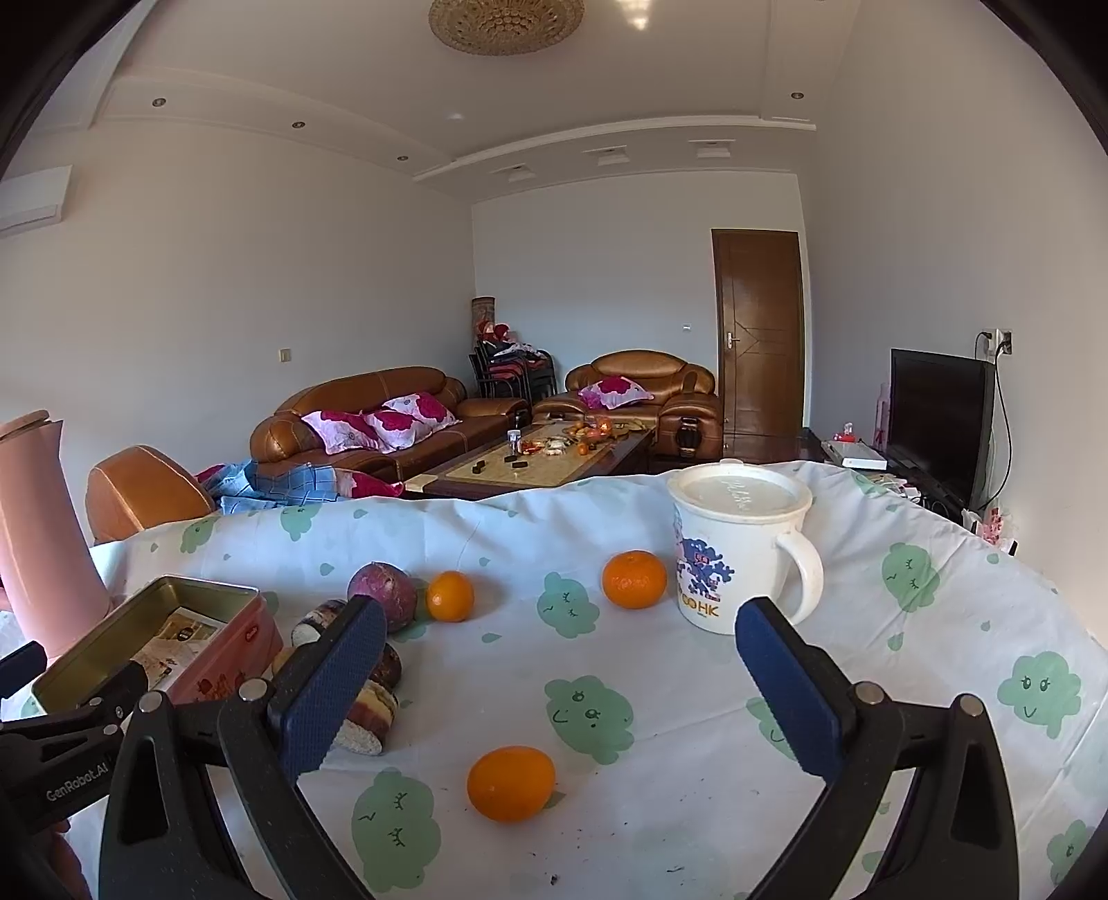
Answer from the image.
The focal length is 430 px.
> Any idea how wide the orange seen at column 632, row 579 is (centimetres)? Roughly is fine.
5 cm.
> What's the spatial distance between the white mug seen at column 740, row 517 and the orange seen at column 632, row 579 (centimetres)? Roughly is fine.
10 cm.
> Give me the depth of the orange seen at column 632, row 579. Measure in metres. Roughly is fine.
0.30 m.
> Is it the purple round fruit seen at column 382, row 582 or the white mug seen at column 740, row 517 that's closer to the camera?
The white mug.
